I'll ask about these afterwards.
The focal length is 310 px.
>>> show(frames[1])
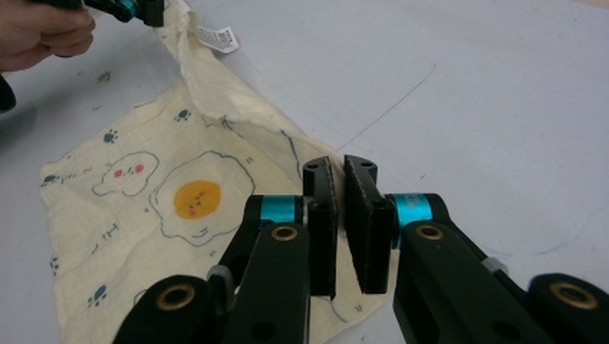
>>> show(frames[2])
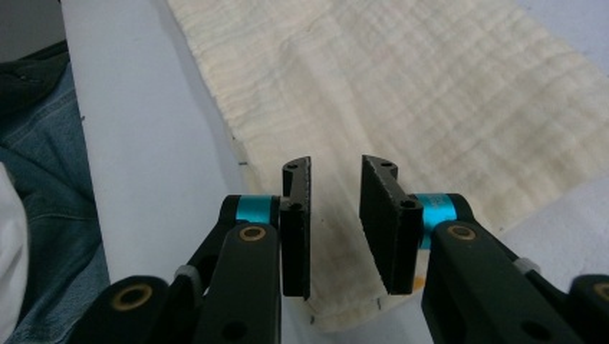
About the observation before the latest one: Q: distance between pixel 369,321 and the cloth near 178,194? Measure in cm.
About 16.4 centimeters.
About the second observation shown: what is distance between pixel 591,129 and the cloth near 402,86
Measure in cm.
I get 6.7 centimeters.
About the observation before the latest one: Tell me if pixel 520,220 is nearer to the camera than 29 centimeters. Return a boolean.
True
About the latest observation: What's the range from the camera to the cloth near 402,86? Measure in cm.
It's 13.8 centimeters away.
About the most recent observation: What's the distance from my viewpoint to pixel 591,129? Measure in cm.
Roughly 9.5 centimeters from the viewpoint.
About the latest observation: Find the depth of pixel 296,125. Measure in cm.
Estimated at 14.7 centimeters.
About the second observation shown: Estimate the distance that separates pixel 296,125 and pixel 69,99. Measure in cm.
Just about 25.1 centimeters.
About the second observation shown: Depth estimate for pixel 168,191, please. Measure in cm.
Somewhere near 14.4 centimeters.
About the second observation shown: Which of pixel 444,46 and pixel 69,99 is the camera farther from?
It would be pixel 69,99.
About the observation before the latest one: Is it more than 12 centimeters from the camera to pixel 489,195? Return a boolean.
True
